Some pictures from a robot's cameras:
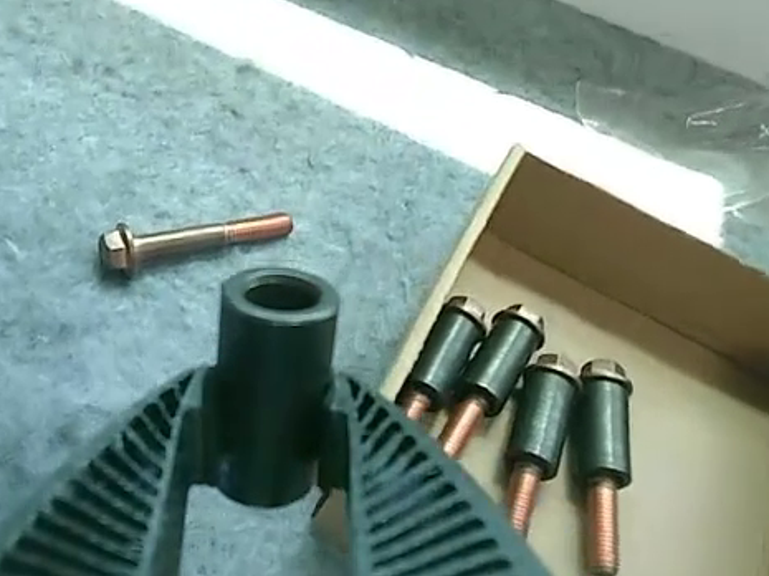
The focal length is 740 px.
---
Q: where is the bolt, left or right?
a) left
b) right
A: a
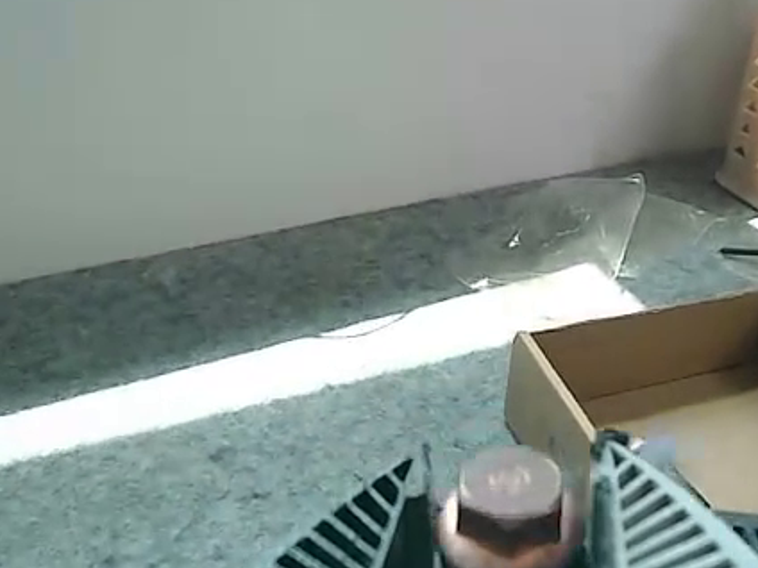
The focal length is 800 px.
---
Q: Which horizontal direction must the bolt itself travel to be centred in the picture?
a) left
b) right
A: a
